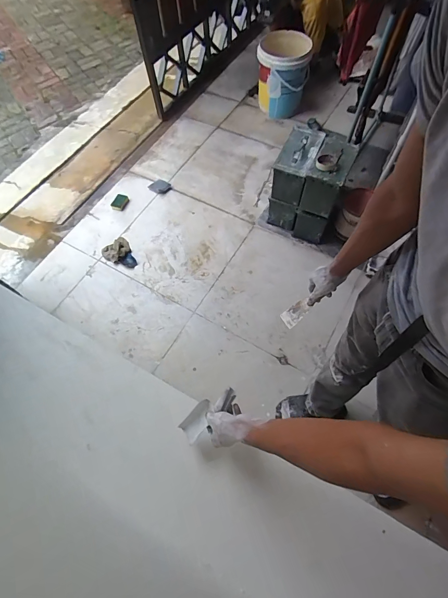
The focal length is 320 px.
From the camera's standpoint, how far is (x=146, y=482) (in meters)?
0.737

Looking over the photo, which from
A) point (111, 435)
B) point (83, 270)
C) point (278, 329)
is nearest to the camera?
point (111, 435)

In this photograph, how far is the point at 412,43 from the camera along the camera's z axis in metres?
1.353

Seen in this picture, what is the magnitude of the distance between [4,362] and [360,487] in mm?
875

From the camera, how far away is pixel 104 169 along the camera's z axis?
2.185 m

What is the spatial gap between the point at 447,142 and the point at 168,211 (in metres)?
1.729

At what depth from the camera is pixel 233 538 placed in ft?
2.253

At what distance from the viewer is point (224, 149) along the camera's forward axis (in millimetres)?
2144

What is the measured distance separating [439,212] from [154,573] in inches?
30.73

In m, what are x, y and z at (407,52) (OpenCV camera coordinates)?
(0.791, -1.058, 1.368)

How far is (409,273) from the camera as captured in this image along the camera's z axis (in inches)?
20.05

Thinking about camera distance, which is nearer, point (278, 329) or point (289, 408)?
point (289, 408)

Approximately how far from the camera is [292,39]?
2.099m

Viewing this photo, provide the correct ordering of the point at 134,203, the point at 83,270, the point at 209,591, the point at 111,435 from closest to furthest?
1. the point at 209,591
2. the point at 111,435
3. the point at 83,270
4. the point at 134,203

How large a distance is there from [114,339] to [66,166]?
1524mm

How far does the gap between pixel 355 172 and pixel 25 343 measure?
6.655ft

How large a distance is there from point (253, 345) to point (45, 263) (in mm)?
1222

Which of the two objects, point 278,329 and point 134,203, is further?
point 134,203

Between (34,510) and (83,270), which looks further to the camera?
(83,270)

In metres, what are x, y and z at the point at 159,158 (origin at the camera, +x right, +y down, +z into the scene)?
(-0.431, -0.929, 2.107)

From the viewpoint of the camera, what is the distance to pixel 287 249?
1.723m

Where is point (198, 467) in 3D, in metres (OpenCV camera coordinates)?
(-0.061, 0.410, 0.772)

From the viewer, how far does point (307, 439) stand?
0.421 meters
